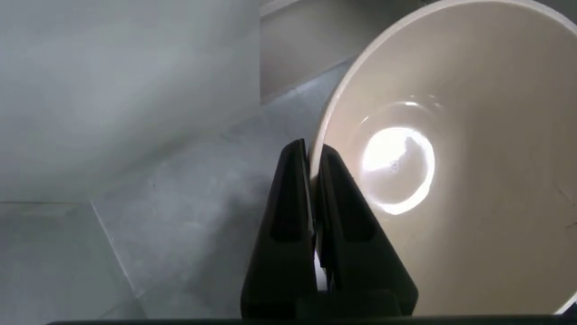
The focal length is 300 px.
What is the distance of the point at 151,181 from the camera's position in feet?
2.269

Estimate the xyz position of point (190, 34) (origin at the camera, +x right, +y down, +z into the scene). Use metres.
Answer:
(-0.090, -0.118, 0.268)

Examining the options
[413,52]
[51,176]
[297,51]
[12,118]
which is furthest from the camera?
[297,51]

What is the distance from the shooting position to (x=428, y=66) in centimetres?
14.4

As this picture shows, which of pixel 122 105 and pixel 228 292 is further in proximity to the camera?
pixel 228 292

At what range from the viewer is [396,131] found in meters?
0.165

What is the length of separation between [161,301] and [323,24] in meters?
0.729

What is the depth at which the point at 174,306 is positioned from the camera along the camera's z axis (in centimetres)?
67.3

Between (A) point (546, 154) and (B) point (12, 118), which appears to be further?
(B) point (12, 118)

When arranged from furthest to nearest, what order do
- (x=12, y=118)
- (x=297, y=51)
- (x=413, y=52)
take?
(x=297, y=51) → (x=12, y=118) → (x=413, y=52)

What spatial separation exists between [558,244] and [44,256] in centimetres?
62.5

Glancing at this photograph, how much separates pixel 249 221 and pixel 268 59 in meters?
0.374

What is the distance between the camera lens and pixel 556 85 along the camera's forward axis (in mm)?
135

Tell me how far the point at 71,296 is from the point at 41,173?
0.239 meters

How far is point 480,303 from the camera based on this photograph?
14.0cm

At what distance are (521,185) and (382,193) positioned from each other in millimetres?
72

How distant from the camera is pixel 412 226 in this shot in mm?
168

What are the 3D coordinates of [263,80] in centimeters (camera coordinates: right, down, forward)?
(-5.3, -17.3, 61.9)

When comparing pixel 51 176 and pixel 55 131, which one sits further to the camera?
pixel 51 176

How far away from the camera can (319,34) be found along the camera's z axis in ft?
2.121

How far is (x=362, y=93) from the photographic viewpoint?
14.1 cm

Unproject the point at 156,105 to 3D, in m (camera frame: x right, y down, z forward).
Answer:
(-0.164, -0.070, 0.363)
